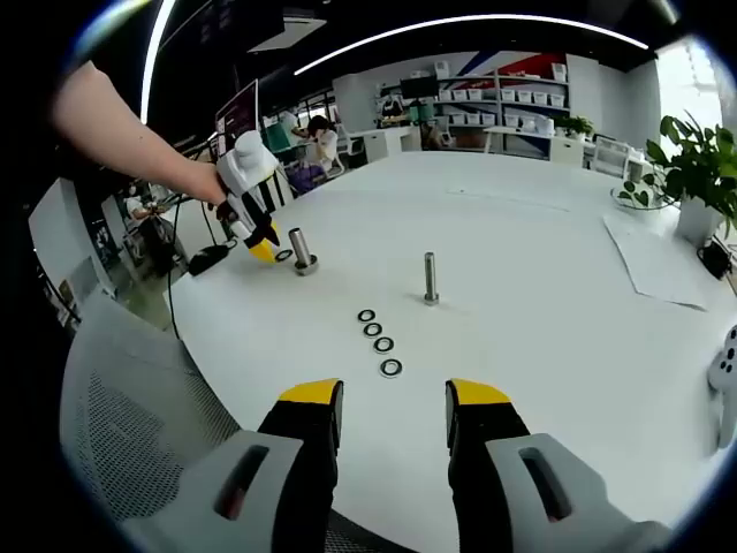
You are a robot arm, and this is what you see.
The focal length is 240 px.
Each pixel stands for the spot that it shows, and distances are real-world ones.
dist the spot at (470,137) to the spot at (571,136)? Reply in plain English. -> A string stretched from the spot at (470,137) to the spot at (571,136) would measure 2.52m.
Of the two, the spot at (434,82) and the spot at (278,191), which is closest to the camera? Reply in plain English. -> From the camera's viewpoint, the closer of the spot at (434,82) and the spot at (278,191) is the spot at (278,191).
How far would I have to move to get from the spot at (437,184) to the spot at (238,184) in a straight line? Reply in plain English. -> distance from the spot at (437,184) to the spot at (238,184) is roughly 0.48m
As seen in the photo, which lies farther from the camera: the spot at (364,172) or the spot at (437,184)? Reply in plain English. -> From the camera's viewpoint, the farther of the spot at (364,172) and the spot at (437,184) is the spot at (364,172).
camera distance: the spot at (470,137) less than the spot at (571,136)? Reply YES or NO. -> NO.
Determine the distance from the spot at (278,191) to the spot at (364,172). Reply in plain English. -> As the crow flies, the spot at (278,191) to the spot at (364,172) is 1.61m.
